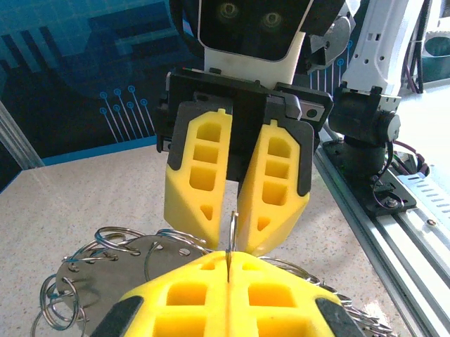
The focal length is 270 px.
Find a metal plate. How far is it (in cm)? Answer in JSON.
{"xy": [103, 281], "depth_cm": 14.3}
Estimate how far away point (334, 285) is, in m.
0.32
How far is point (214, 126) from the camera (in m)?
0.13
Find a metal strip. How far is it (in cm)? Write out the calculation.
Position in the image: (13, 138)
Opposite edges: (4, 145), (22, 133)
Span in pixels = √((22 − 4)² + (145 − 133)²) = 22 px
Actual span ≈ 5.3 cm
Depth = focal length × actual span ÷ span in pixels = 270 × 5.3 ÷ 22 = 65.0 cm
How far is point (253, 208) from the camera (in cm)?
11.1
